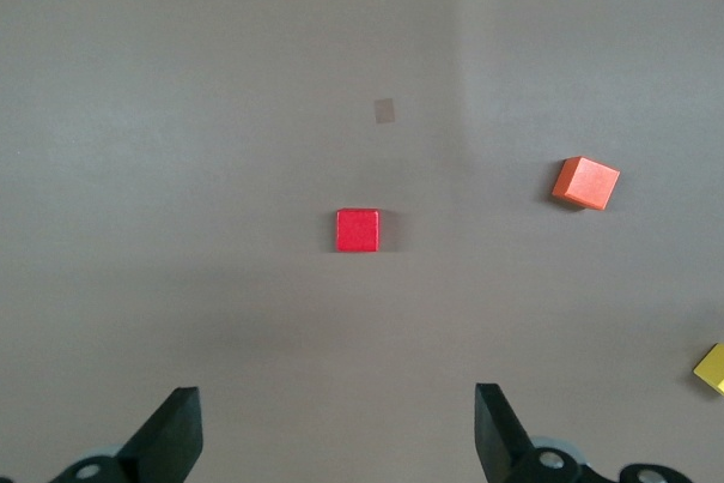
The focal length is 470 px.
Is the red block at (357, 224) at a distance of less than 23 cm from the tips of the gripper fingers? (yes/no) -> no
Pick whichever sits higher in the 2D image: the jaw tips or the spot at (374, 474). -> the jaw tips
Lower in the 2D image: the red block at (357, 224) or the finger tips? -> the finger tips
